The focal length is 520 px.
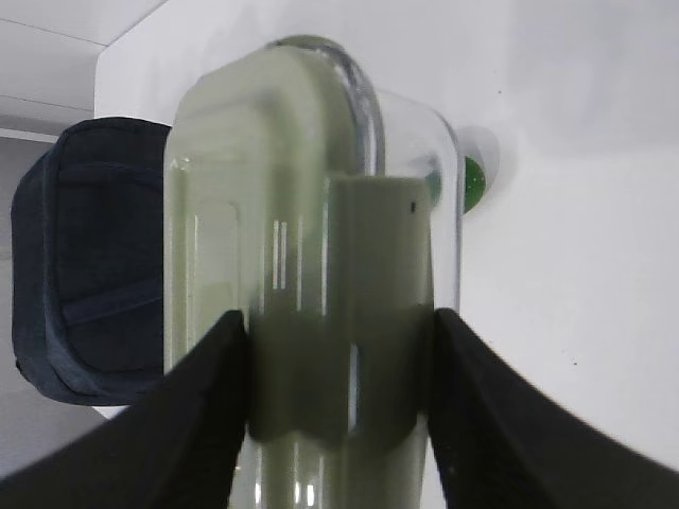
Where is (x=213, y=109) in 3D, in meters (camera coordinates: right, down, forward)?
(-0.032, -0.031, 0.129)

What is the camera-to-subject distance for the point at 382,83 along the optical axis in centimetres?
40.2

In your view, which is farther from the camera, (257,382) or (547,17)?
(547,17)

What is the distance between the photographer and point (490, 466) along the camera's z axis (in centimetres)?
7.4

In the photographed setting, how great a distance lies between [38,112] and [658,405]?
55.58 inches

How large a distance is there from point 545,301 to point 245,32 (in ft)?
1.410

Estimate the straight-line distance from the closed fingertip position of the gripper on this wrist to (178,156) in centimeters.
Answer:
7.1

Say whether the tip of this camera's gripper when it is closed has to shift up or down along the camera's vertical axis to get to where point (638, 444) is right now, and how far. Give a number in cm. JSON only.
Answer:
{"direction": "down", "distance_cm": 7.9}

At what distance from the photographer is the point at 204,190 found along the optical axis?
0.444 feet

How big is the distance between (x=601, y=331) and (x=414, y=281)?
0.215 meters

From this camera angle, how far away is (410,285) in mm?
102

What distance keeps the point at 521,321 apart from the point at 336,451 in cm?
23.5

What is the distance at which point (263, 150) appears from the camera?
0.105 metres

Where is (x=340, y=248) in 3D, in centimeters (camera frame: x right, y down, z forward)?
(0.0, 0.2, 9.6)

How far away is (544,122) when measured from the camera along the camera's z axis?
0.301 m

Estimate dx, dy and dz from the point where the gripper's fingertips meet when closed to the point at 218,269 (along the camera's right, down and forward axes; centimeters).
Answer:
(-3.0, -1.7, 1.1)

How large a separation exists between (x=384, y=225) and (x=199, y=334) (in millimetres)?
73

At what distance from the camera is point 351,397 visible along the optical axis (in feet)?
0.324

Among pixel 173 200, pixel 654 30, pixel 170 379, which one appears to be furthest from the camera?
pixel 654 30

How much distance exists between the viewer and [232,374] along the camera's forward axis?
0.097 m

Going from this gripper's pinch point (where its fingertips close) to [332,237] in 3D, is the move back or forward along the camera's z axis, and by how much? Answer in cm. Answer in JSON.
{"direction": "back", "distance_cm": 2.5}

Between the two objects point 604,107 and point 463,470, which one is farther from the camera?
point 604,107

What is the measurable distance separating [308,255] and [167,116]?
2.208 ft

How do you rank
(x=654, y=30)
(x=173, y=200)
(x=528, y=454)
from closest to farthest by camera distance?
(x=528, y=454) → (x=173, y=200) → (x=654, y=30)

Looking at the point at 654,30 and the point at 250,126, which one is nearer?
the point at 250,126

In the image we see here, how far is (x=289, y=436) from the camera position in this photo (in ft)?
0.338

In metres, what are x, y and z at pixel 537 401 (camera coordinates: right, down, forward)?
(0.030, 0.026, 0.081)
